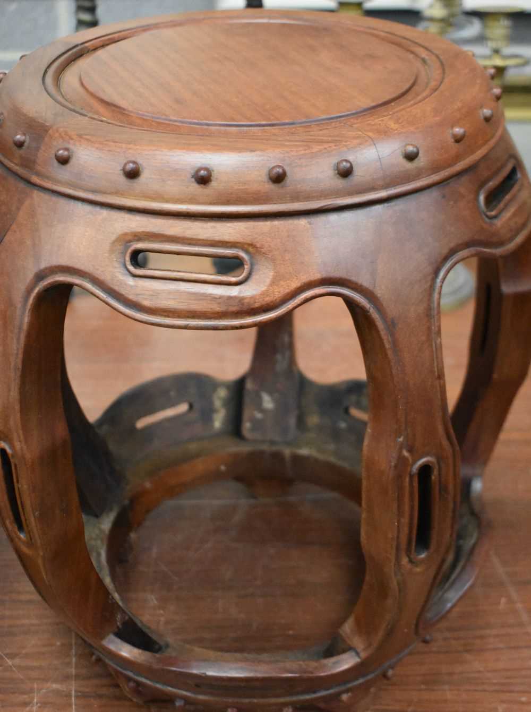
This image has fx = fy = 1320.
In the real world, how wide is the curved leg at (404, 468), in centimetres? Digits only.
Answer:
6.7
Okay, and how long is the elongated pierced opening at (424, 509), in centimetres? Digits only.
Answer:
7.2
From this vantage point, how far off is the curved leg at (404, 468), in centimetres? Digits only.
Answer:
93.2
